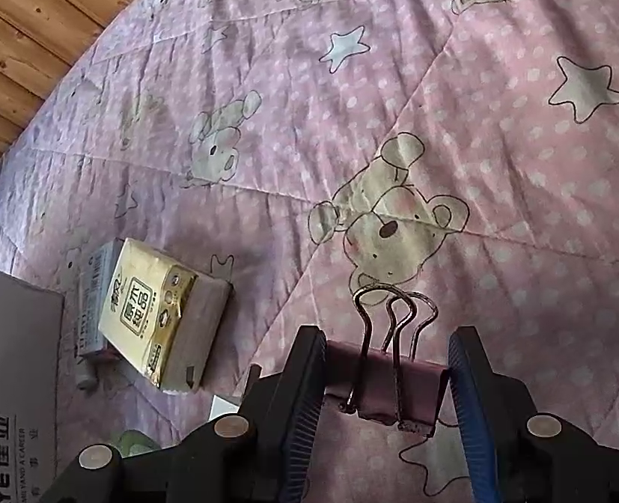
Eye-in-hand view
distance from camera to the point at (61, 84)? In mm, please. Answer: Approx. 571mm
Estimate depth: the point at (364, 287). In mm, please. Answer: Approx. 162mm
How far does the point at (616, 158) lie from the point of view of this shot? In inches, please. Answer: Approx. 4.6in
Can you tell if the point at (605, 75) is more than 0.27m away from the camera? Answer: No
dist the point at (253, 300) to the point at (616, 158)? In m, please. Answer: Approx. 0.149m
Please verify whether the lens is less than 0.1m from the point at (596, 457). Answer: Yes
